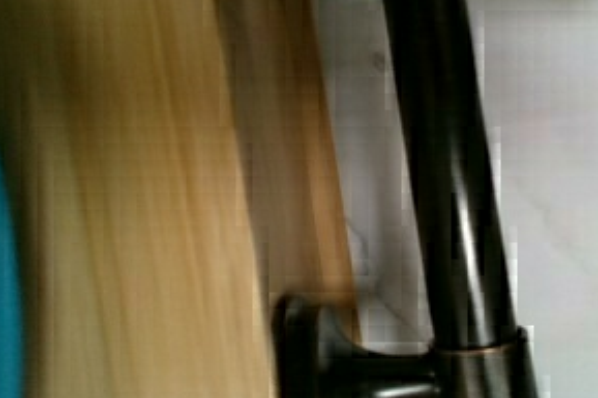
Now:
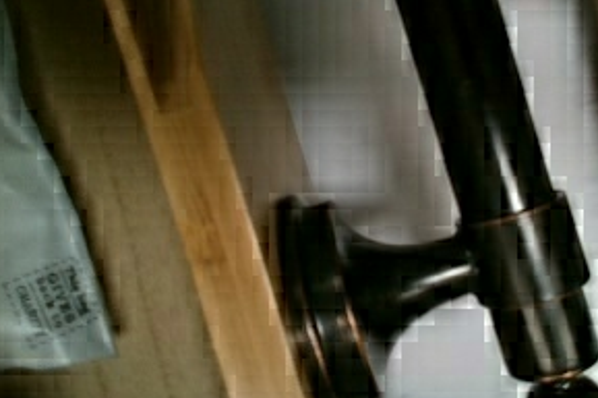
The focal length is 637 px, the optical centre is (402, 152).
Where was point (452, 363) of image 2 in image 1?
out of view
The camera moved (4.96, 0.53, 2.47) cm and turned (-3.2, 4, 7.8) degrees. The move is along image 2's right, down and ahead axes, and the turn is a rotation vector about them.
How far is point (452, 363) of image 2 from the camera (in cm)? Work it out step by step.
Same point in image 1: out of view, so can't triangulate
Depth by eye ≈ 22.5 cm
